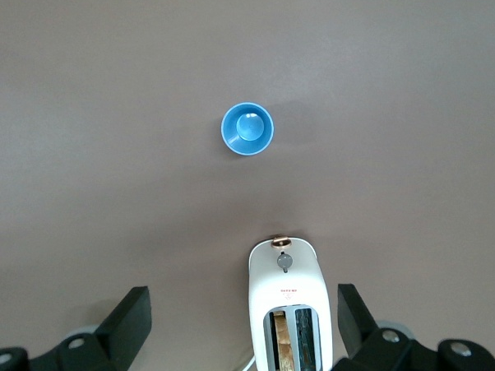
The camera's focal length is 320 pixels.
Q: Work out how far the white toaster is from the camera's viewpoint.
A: 19.8 inches
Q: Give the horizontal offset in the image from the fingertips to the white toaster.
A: right by 2.1 inches
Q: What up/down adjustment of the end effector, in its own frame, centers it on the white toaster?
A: down by 7.3 inches
